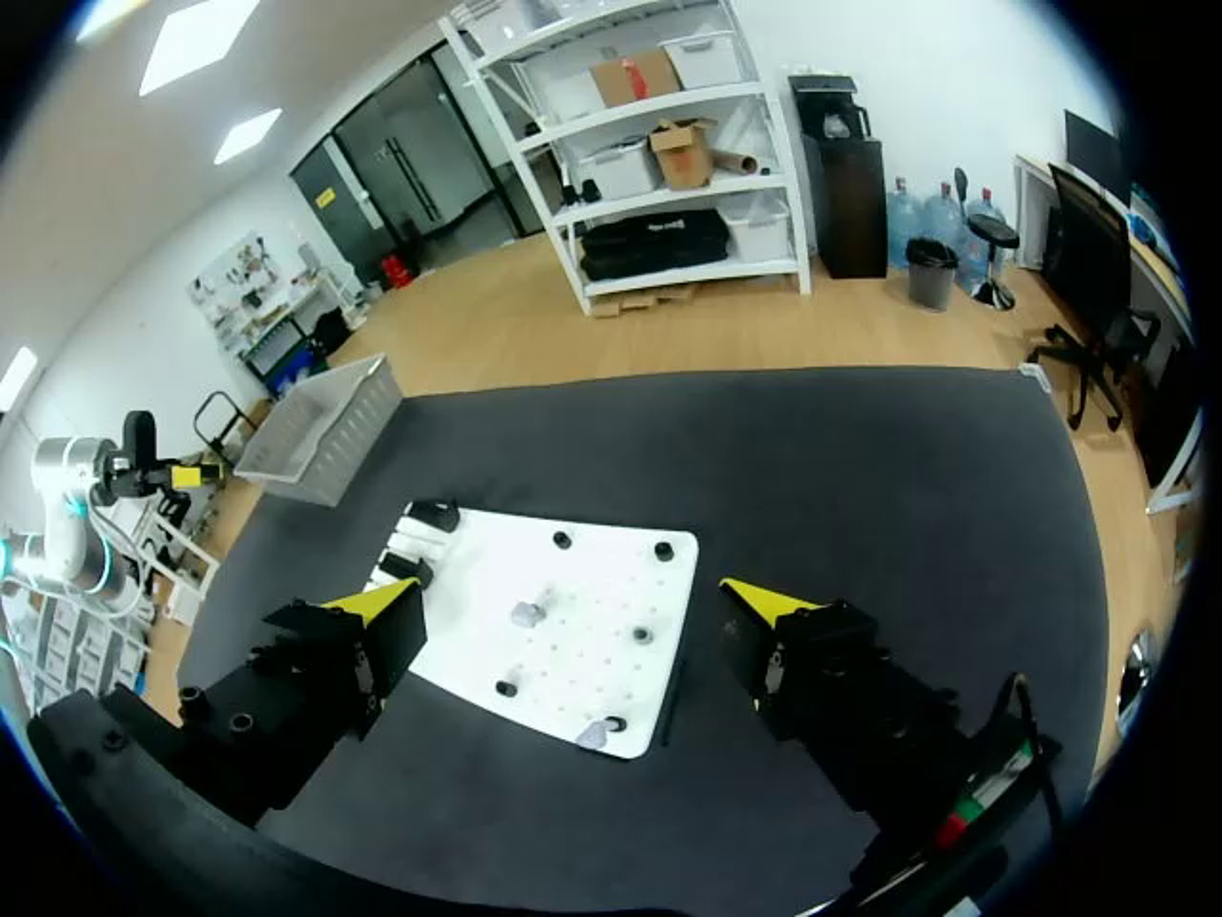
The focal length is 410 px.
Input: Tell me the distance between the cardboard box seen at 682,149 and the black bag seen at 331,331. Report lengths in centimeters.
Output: About 413.1cm.
